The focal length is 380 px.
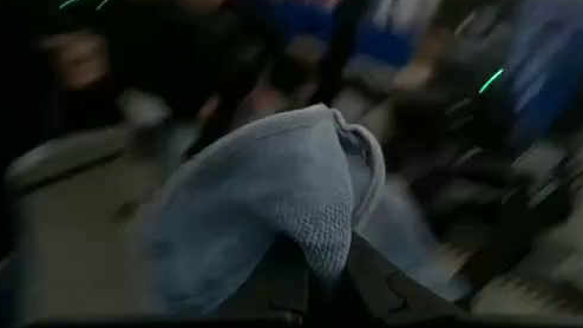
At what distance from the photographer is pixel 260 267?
0.074m

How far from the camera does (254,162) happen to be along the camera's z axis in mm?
116

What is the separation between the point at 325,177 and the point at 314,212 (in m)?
0.011

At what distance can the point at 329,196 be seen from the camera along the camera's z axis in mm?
102

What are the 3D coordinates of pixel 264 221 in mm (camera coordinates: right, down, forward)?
(-8, 16, 109)

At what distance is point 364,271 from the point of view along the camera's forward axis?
2.88 inches

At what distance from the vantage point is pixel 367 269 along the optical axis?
0.074m

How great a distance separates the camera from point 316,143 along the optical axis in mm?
110

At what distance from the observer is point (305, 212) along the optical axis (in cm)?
10.0

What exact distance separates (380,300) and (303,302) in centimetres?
1.3

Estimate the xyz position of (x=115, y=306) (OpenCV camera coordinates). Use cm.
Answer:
(-78.1, 62.9, 163.5)

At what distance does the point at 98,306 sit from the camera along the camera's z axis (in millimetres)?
1617

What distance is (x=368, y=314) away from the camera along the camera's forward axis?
0.201 feet

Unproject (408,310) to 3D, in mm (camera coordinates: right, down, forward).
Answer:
(18, 23, 58)

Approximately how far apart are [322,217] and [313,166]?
1.5cm
